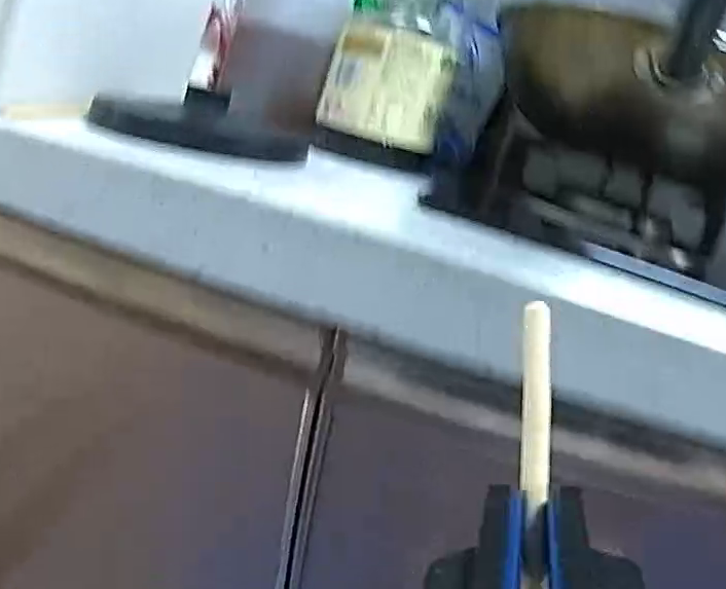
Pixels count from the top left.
### Is the brass-coloured wok at (668, 105) further back in the scene than the spot at pixel (345, 561)?
Yes

### So how far is the spot at pixel (699, 105) from the brass-coloured wok at (668, 105)?
Approx. 0.9in

### What is the distance between the spot at pixel (649, 160) and the spot at pixel (402, 173), measured point to point?
Approx. 7.8in

### Estimate the distance between the camera and the spot at pixel (699, 105).
Approx. 14.9in

### camera distance: the spot at pixel (515, 27) less than the spot at pixel (382, 409)?
No

### Between the spot at pixel (515, 27) and the spot at pixel (382, 409), what's the distance?
Approx. 13.3in

